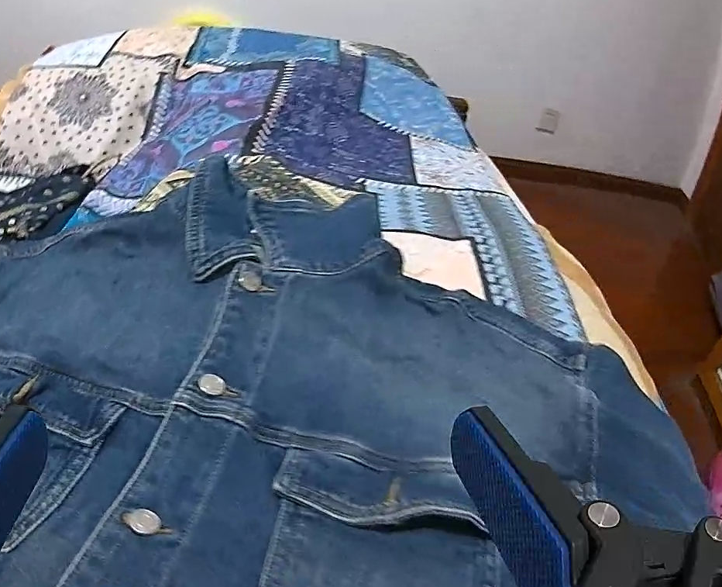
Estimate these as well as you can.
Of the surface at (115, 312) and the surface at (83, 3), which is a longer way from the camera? The surface at (83, 3), by depth.
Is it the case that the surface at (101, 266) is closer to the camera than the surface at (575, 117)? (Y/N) Y
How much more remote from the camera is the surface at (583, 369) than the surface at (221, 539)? My estimate is 130 mm.
